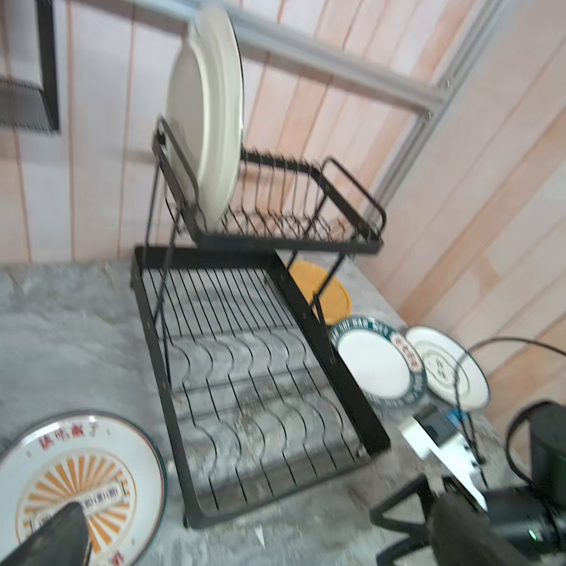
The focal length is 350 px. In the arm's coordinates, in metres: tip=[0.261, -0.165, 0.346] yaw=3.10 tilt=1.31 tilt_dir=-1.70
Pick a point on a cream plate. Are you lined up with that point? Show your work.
Cream plate: at (204, 112)
Going straight down, the gripper lands: below the picture
Error right in the picture ≈ -0.048 m
Error up in the picture ≈ 0.300 m
Picture right, in the arm's axes = (cos(yaw), sin(yaw)) = (cos(3.10), sin(3.10)) = (-0.999, 0.042)
Picture up, in the arm's axes = (-sin(yaw), cos(yaw)) = (-0.042, -0.999)
Move = error right × picture right + error up × picture up = -0.048 × (-0.999, 0.042) + 0.300 × (-0.042, -0.999) = (0.035, -0.302) m
Target = tip + move = (0.261, -0.165) + (0.035, -0.302) = (0.296, -0.467) m
Distance to move = √(0.035² + (-0.302)²) = 0.304 m
Lined up (within 0.02 m)? 0.304 ≥ 0.02, so no
